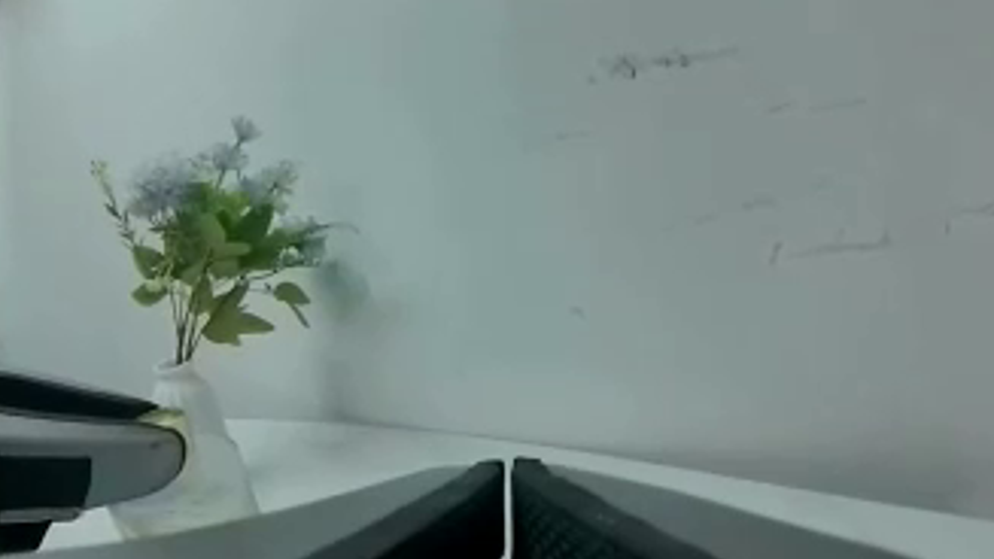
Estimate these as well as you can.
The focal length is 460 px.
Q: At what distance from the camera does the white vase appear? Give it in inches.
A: 6.3 inches.
